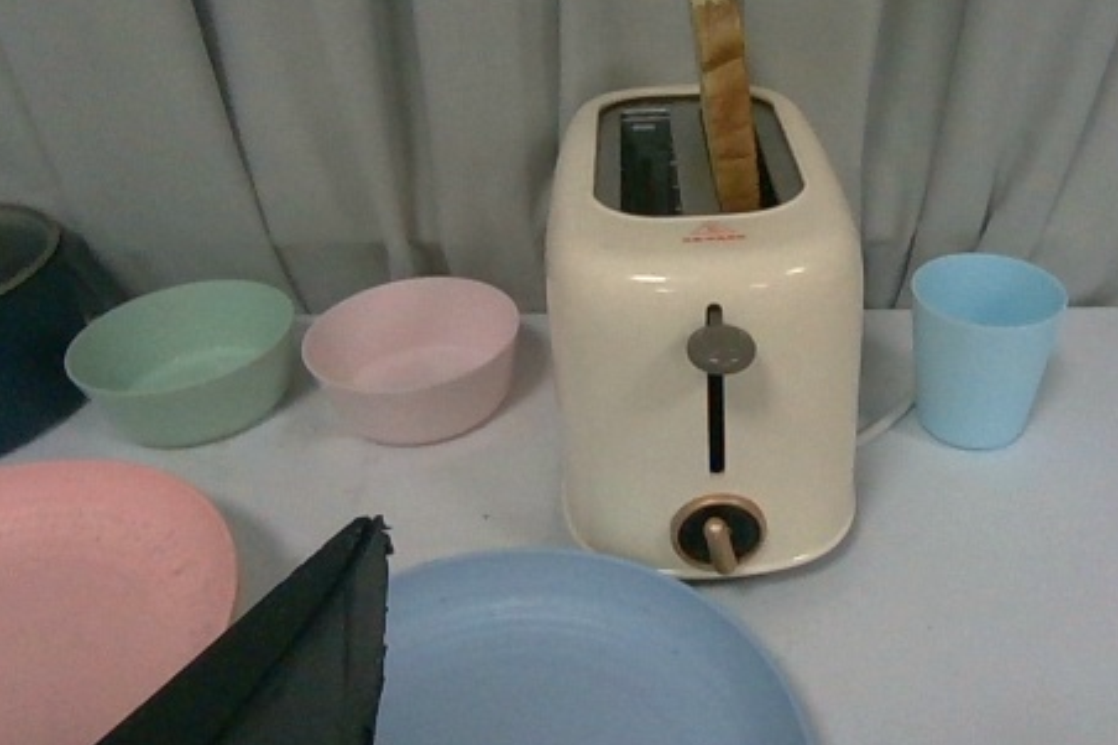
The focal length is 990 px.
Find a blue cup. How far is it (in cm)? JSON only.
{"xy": [985, 412], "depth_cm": 49.3}
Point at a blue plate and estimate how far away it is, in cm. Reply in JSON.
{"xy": [584, 723], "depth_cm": 37.2}
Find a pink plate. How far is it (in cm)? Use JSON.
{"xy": [53, 592], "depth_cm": 43.3}
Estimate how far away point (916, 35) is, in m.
0.52
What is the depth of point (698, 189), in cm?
42.8
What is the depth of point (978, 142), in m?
0.54
